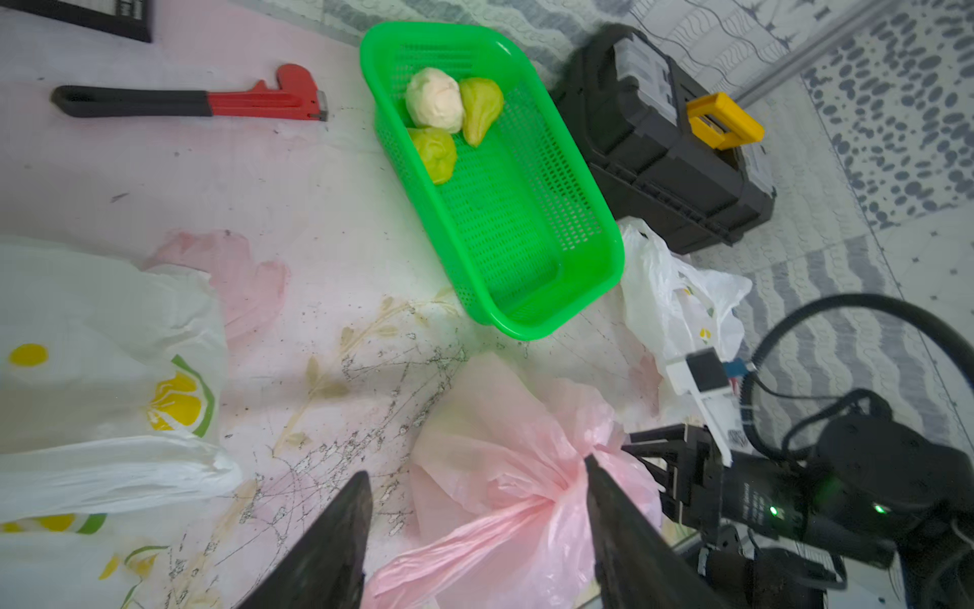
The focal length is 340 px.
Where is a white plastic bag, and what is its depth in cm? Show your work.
Position in the image: (113, 345)
Edge pixels: (120, 261), (120, 510)
Size in the image = 510 - 261 = 249 px
Physical size: about 14.0 cm
Depth = focal length * physical size / size in the image = 340 * 14.0 / 249 = 19.1 cm
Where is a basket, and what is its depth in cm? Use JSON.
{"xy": [519, 223], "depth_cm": 52.6}
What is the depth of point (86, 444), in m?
0.15
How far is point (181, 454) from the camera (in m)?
0.17
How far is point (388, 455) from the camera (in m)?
0.35
